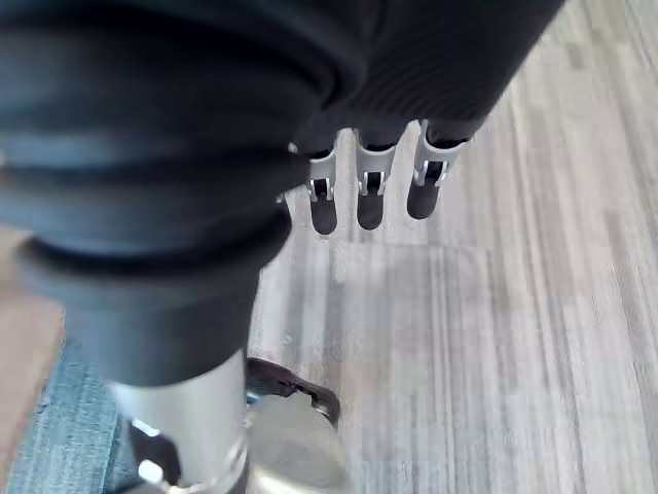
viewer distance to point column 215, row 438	0.13 metres.
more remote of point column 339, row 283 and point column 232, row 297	Point column 339, row 283.
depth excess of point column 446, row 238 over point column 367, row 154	0.40 metres.
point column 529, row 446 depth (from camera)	0.48 metres.
